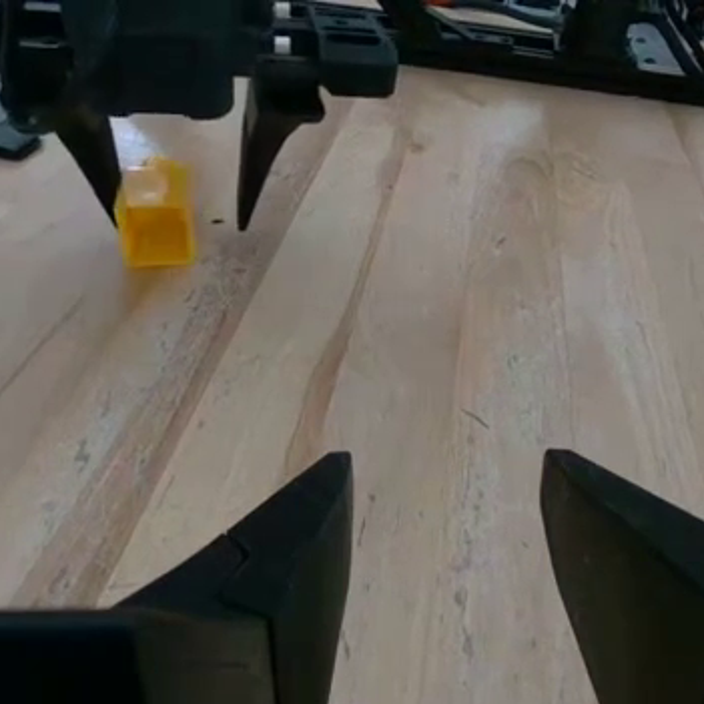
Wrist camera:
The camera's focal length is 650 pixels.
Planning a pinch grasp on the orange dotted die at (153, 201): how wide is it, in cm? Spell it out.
Three centimetres
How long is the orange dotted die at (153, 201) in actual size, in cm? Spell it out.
Five centimetres
